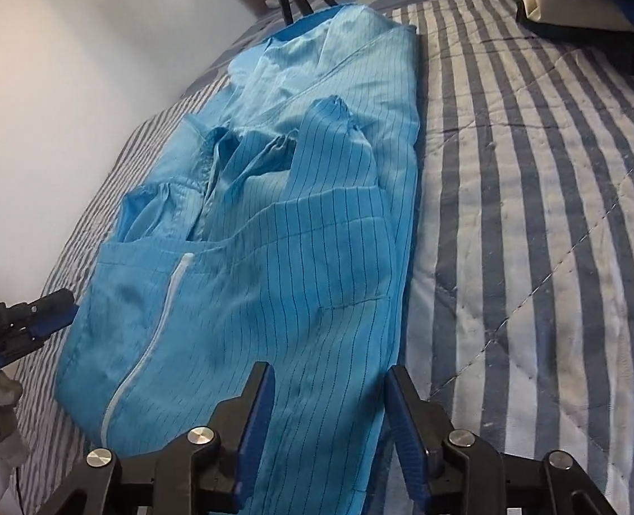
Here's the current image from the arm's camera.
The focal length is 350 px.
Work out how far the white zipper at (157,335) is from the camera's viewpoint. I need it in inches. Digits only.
7.4

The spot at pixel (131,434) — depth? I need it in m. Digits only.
0.150

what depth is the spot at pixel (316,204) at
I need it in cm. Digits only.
15.5

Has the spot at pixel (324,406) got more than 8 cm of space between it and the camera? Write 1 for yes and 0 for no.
1

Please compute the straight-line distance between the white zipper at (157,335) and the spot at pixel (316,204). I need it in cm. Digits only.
12.1

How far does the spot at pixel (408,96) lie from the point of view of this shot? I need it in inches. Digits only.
8.5

